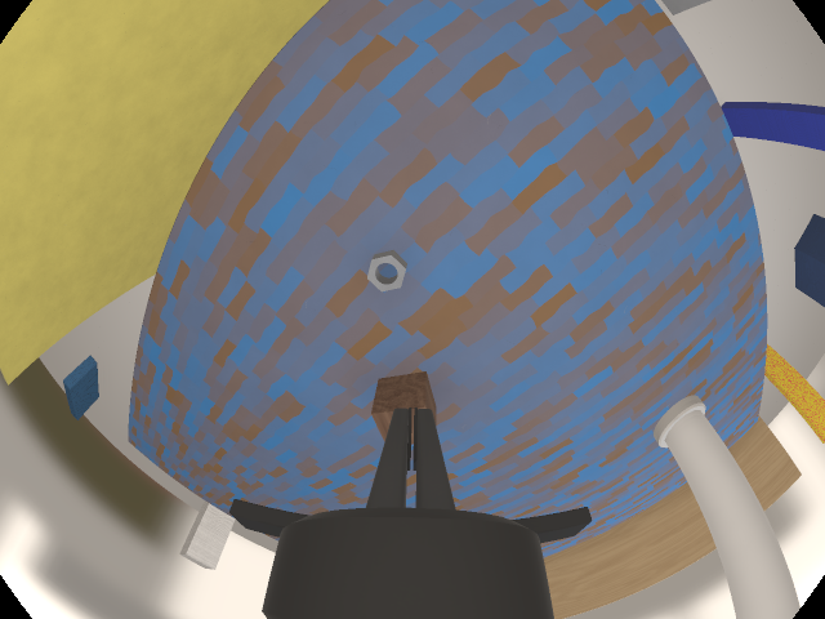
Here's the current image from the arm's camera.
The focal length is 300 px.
1. Is the nut at (383, 280) on the gripper's right or left side?
(A) left
(B) right
A
2. The distance from the gripper fingertips to pixel (563, 426) is what?
(A) 502 mm
(B) 270 mm
(C) 145 mm
B
3. For the fingertips, which is closer: the cube at (401, 396) or pixel (728, 186)?
(A) the cube at (401, 396)
(B) pixel (728, 186)
A
